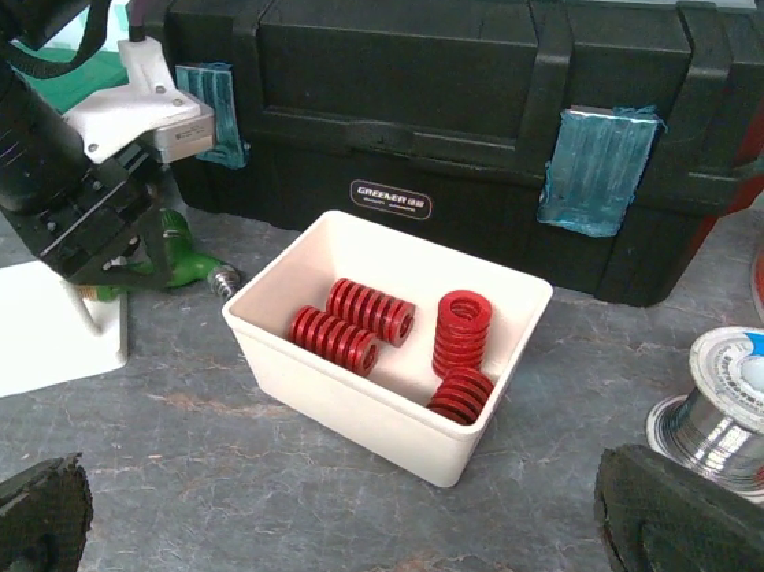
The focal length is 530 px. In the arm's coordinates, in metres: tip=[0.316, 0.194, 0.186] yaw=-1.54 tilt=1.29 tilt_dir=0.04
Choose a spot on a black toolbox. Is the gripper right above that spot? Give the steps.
Black toolbox: pixel (408, 95)
Where the gripper would land: below the image
Gap right in the image ~ 0.044 m
Gap up in the image ~ 0.266 m
Image right, in the arm's axes = (cos(yaw), sin(yaw)) = (cos(-1.54), sin(-1.54)) = (0.031, -1.000)
Image up, in the arm's axes = (-sin(yaw), cos(yaw)) = (1.000, 0.031)
Move = gap right * image right + gap up * image up = 0.044 * (0.031, -1.000) + 0.266 * (1.000, 0.031) = (0.267, -0.036) m
Goal = tip + move = (0.316, 0.194) + (0.267, -0.036) = (0.583, 0.158) m
Distance to move = sqrt(0.267**2 + (-0.036)**2) = 0.269 m
Lined up (within 0.02 m)? 0.269 >= 0.02, so no
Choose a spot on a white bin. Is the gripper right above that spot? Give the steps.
White bin: pixel (340, 409)
Where the gripper would land: below the image
Gap right in the image ~ 0.000 m
Gap up in the image ~ 0.116 m
Image right, in the arm's axes = (cos(yaw), sin(yaw)) = (cos(-1.54), sin(-1.54)) = (0.031, -1.000)
Image up, in the arm's axes = (-sin(yaw), cos(yaw)) = (1.000, 0.031)
Move = gap right * image right + gap up * image up = 0.000 * (0.031, -1.000) + 0.116 * (1.000, 0.031) = (0.116, 0.004) m
Goal = tip + move = (0.316, 0.194) + (0.116, 0.004) = (0.432, 0.198) m
Distance to move = sqrt(0.116**2 + 0.004**2) = 0.116 m
Lined up (within 0.02 m)? 0.116 >= 0.02, so no
